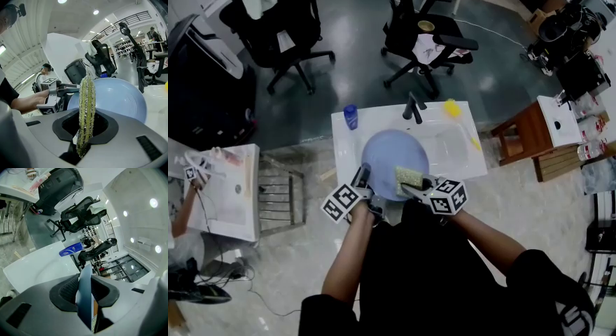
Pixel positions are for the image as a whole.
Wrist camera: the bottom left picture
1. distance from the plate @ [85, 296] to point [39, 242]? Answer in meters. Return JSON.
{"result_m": 0.940}
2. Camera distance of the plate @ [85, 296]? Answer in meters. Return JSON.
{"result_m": 0.077}
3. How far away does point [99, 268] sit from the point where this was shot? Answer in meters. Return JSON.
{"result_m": 4.898}
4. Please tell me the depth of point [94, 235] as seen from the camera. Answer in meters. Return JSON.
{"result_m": 5.662}
